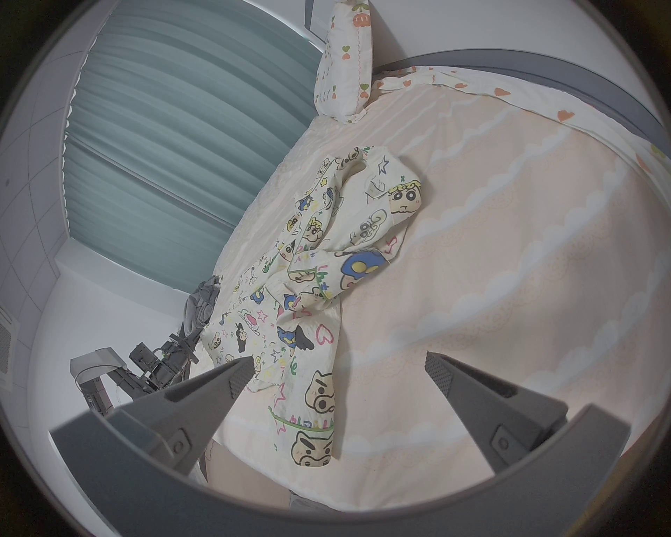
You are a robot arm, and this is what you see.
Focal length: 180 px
Operator: The spot at <183, 215> or the spot at <368, 207>, farther from camera?
Robot: the spot at <183, 215>
Operator: What's the distance from my viewpoint to the spot at <294, 370>? I need it in centimeters. Roughly is fine. Write numbers in words.
Robot: eighteen centimetres
Operator: How much distance separates the camera from the spot at <382, 210>? I need it in centimeters. Roughly is fine. Write numbers in words.
Robot: seventeen centimetres
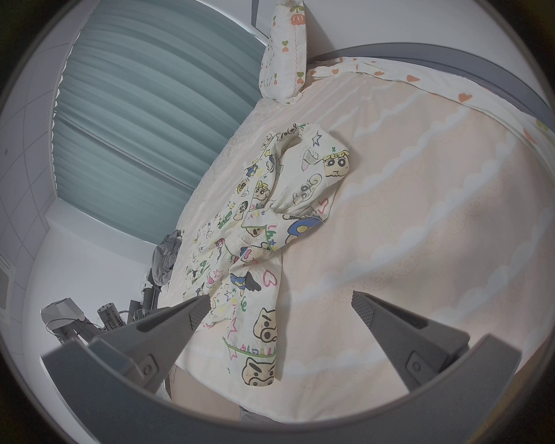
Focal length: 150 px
Operator: The spot at <231, 237> or the spot at <158, 231>, farther from camera?
Robot: the spot at <158, 231>
Operator: What's the distance from my viewpoint to the spot at <191, 272>? I need it in centimeters. Roughly is fine. Write numbers in words.
Robot: forty-five centimetres
Operator: How much distance separates the camera from the spot at <284, 86>? I need it in centimeters. Roughly is fine. Write numbers in words.
Robot: forty-one centimetres
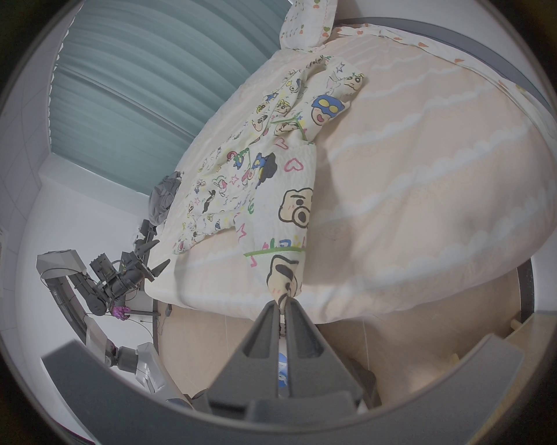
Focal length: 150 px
Operator: The spot at <236, 102> or the spot at <197, 246>, farther from camera?
Robot: the spot at <236, 102>
Operator: What's the distance from my viewpoint to the spot at <168, 311>? I need it in centimeters. Roughly is fine. Write numbers in words.
Robot: one hundred fifty-one centimetres
Operator: How much distance separates the camera from the spot at <309, 124>? I need it in centimeters. Roughly is fine. Write numbers in words.
Robot: seventeen centimetres
